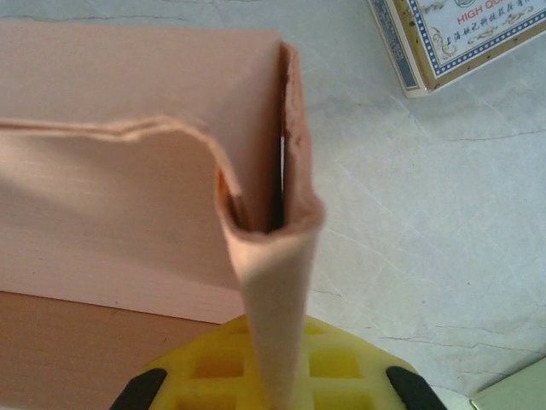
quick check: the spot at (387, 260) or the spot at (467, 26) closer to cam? the spot at (467, 26)
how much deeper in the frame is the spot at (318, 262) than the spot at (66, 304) 0.033 m
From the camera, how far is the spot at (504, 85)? 0.135 m
